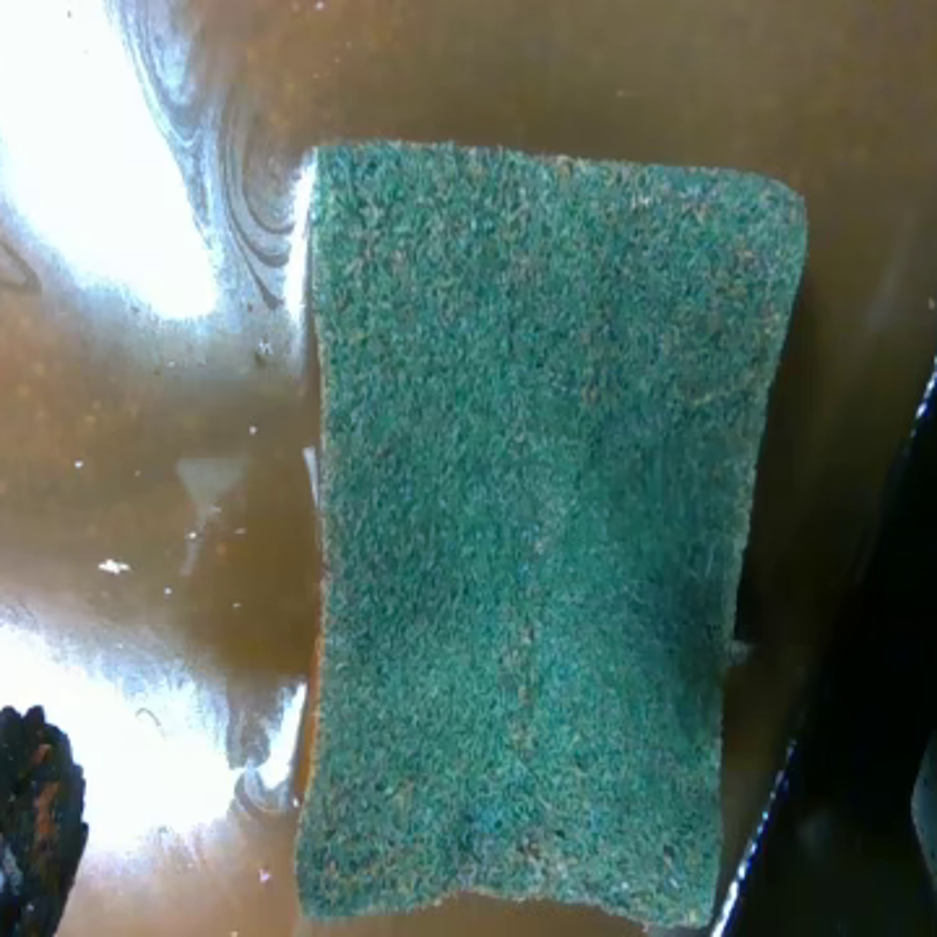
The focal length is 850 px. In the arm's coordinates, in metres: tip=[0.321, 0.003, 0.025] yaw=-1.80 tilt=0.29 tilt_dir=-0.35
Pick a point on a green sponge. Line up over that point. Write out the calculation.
Green sponge: pixel (553, 295)
Spot straight below the gripper: (486, 714)
Offset right in the image ≈ 0.008 m
Offset up in the image ≈ 0.053 m
Image right, in the arm's axes = (cos(yaw), sin(yaw)) = (cos(-1.80), sin(-1.80)) = (-0.227, -0.974)
Image up, in the arm's axes = (-sin(yaw), cos(yaw)) = (0.974, -0.227)
Move = offset right × image right + offset up × image up = 0.008 × (-0.227, -0.974) + 0.053 × (0.974, -0.227) = (0.050, -0.020) m
Target = tip + move = (0.321, 0.003) + (0.050, -0.020) = (0.371, -0.017) m
Distance to move = √(0.050² + (-0.020)²) = 0.054 m
Already lined up (within 0.02 m)? 0.054 ≥ 0.02, so no
